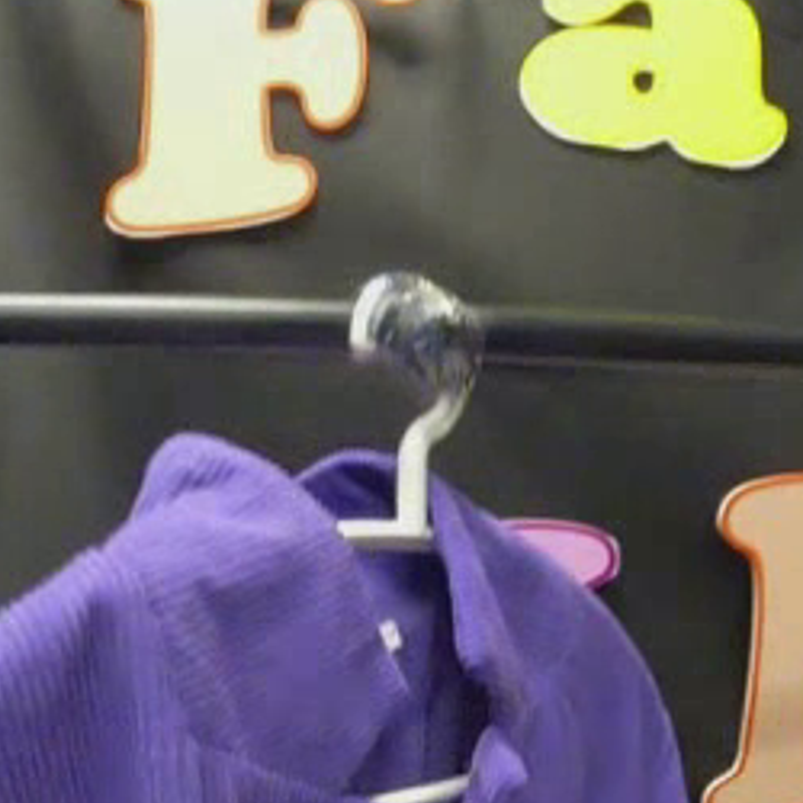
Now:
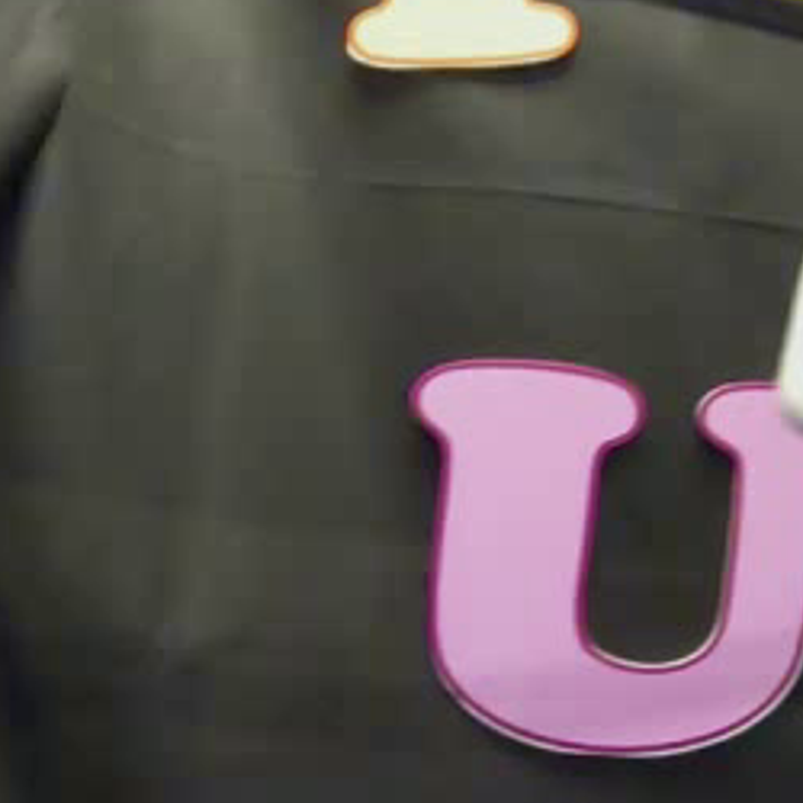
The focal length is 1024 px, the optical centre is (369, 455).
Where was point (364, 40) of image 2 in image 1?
[120, 209]
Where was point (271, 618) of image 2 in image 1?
hidden
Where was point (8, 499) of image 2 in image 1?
out of view
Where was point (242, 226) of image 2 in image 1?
[10, 401]
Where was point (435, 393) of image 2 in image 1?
hidden
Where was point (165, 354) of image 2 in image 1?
out of view
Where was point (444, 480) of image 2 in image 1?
hidden
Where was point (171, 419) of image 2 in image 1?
out of view
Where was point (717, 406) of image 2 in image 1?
hidden
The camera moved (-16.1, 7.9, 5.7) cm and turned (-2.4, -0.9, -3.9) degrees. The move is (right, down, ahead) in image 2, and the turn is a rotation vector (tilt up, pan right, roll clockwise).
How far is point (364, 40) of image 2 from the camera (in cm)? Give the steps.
Same point in image 1: (120, 209)
Lens distortion: too large to triangulate
Depth by eye ≈ 68.1 cm
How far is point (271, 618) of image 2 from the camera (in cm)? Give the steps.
Same point in image 1: hidden, so can't triangulate
Depth by eye ≈ 60.8 cm
